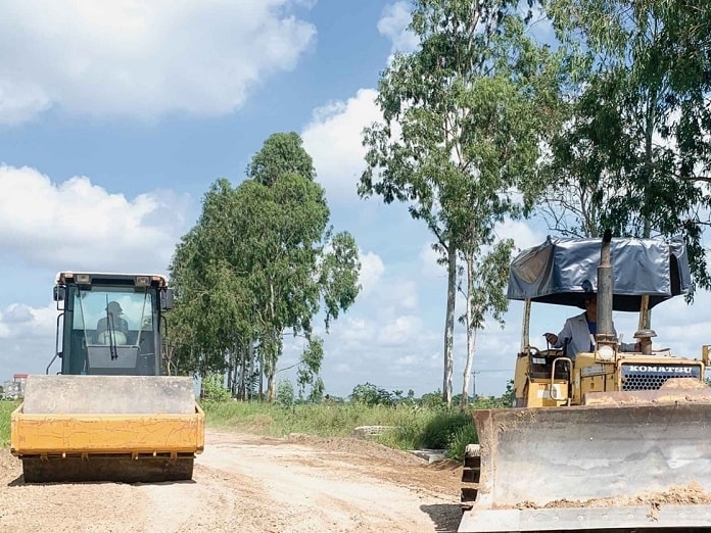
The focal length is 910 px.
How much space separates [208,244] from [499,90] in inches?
904

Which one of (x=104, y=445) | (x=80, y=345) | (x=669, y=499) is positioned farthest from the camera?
(x=80, y=345)

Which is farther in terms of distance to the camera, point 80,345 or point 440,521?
point 80,345

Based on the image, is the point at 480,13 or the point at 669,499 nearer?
the point at 669,499

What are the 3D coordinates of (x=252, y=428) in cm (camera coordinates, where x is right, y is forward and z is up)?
(-311, 2760, -490)

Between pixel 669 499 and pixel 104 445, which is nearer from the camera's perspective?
pixel 669 499

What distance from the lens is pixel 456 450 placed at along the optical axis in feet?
50.3

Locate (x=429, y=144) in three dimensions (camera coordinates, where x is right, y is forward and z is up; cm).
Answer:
(226, 2781, 373)

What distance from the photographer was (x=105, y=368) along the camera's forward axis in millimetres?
11964

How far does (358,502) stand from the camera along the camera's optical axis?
10.3 metres

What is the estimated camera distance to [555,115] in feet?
87.2

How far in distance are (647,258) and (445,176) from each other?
18.1m

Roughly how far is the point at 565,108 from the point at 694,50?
796cm

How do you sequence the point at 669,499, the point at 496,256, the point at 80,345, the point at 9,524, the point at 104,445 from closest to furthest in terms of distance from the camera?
the point at 669,499
the point at 9,524
the point at 104,445
the point at 80,345
the point at 496,256

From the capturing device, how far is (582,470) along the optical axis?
23.5ft

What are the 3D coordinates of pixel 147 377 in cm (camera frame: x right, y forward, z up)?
(-242, 1063, -129)

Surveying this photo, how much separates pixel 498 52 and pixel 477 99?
3.31 metres

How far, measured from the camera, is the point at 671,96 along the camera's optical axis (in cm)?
1957

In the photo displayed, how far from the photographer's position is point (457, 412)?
20680 mm

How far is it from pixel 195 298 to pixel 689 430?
1619 inches

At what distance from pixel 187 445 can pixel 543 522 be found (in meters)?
4.74

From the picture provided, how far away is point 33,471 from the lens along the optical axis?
1035cm

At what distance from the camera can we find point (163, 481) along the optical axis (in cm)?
1088
